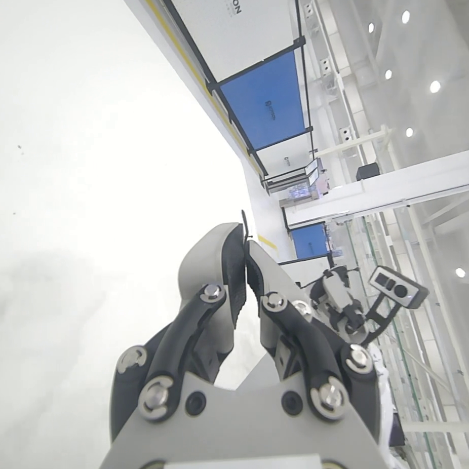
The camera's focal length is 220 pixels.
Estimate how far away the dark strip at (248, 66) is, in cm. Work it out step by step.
Actual size ~ 76.0 cm
Edge pixels: (208, 87), (305, 39)
Size in the image = sqrt((305 - 208)**2 + (87 - 39)**2) = 108 px
Depth = focal length * actual size / size in the image = 220 * 76.0 / 108 = 154.8 cm
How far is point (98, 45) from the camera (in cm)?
24.2
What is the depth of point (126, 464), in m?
0.05
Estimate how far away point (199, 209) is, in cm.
40.7
